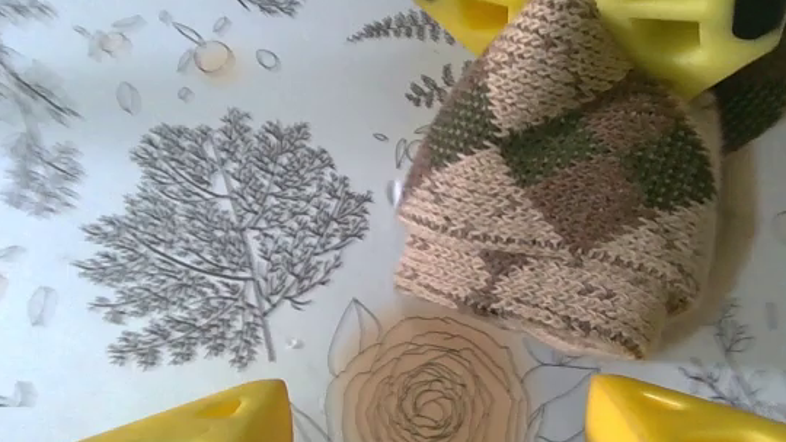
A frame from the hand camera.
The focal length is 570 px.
Operator: find the forward offset of the roll at pixel (574, 178) from the fingertips along the tool axis
[centimetres] Tell me briefly.
Robot: 1.7 centimetres ahead.
Operator: Compute the lateral displacement of the roll at pixel (574, 178) from the center of the fingertips. [centimetres] Tell me briefly.
Robot: Just about 2.2 centimetres right.
Operator: How much do I need to move up or down, in my own frame, to center the gripper on the roll at pixel (574, 178)? [centimetres] Answer in a sentence.
Robot: Moving 3.4 centimetres up aligns it.
